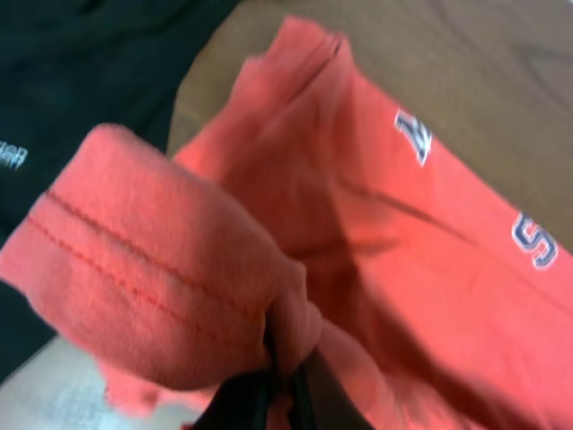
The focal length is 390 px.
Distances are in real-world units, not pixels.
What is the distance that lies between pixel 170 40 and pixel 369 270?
9.46 inches

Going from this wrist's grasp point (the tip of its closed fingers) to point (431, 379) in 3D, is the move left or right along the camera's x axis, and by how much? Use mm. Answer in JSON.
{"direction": "right", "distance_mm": 119}

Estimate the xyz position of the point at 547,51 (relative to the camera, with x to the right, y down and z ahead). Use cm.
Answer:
(28.1, -17.6, 41.7)

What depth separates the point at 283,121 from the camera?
29.7 cm

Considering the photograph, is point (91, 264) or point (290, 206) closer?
point (91, 264)

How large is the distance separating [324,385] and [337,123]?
0.921 ft

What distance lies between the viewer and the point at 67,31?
0.873ft

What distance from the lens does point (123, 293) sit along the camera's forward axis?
0.077 m

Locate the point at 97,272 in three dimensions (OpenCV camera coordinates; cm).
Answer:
(-3.8, 1.2, 7.8)

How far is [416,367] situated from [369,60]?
0.273 metres

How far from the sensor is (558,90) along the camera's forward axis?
0.411 metres

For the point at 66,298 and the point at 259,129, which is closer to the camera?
the point at 66,298

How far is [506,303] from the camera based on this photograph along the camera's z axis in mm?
341

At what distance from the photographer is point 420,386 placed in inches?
12.06

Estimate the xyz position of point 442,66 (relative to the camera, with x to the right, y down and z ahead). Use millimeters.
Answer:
(153, -146, 381)

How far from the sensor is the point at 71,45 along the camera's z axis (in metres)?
0.268

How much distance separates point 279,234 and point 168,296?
215mm

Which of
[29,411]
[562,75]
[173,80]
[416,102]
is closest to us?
[29,411]

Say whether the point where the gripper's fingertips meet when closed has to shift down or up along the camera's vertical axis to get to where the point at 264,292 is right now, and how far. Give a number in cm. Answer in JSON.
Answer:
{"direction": "up", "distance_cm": 1.8}

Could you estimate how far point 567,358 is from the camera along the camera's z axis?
0.344 m

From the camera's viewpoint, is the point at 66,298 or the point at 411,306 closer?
the point at 66,298

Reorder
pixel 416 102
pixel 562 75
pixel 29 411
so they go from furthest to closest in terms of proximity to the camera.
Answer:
1. pixel 562 75
2. pixel 416 102
3. pixel 29 411

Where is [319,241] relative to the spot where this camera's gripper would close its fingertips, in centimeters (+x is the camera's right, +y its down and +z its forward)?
(2.8, -1.3, 20.9)

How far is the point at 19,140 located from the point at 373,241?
27.1cm

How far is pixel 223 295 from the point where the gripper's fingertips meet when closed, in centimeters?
2.6

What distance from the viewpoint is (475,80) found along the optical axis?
0.387 metres

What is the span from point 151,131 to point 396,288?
9.10 inches
